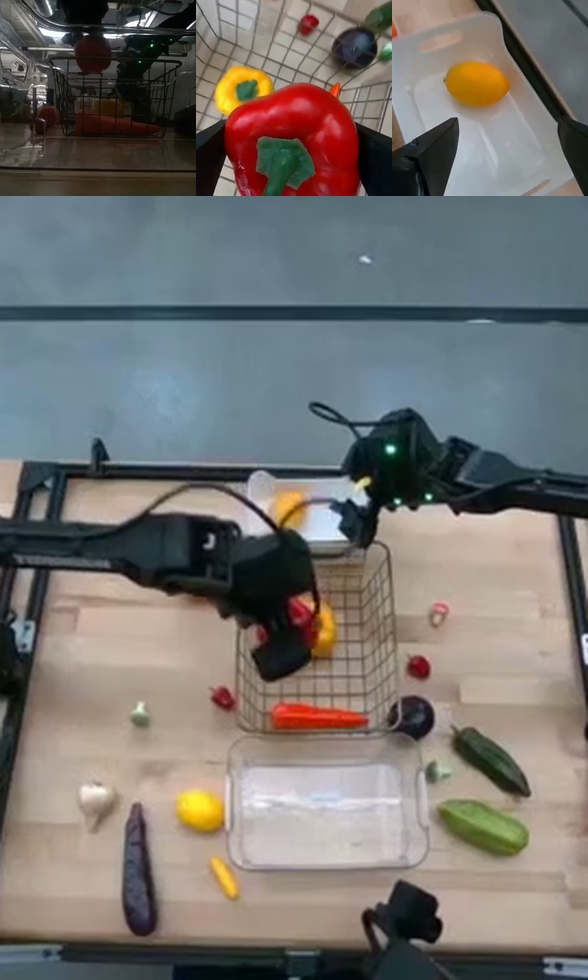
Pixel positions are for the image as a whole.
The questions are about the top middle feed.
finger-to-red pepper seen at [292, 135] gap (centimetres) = 3
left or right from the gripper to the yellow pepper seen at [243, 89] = left
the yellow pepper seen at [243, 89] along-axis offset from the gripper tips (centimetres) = 11
